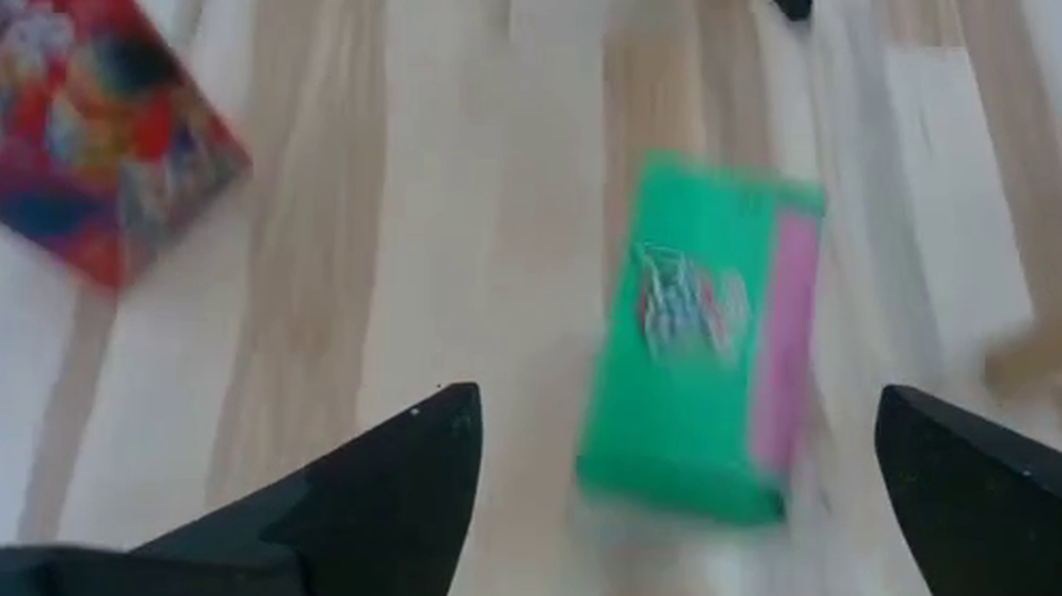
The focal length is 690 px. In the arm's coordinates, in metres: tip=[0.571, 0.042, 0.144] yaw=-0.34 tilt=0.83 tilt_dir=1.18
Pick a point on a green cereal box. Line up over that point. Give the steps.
Green cereal box: pixel (701, 337)
Spot straight below the gripper: (661, 459)
Offset right in the picture ≈ 0.010 m
Offset up in the picture ≈ 0.027 m
Picture right, in the arm's axes = (cos(yaw), sin(yaw)) = (cos(-0.34), sin(-0.34)) = (0.943, -0.333)
Picture up, in the arm's axes = (-sin(yaw), cos(yaw)) = (0.333, 0.943)
Move = offset right * picture right + offset up * picture up = 0.010 * (0.943, -0.333) + 0.027 * (0.333, 0.943) = (0.018, 0.022) m
New position = tip + move = (0.571, 0.042) + (0.018, 0.022) = (0.589, 0.064) m
Length of the move = sqrt(0.018^2 + 0.022^2) = 0.028 m
Lined up to begin with (within 0.02 m)? 0.028 >= 0.02, so no
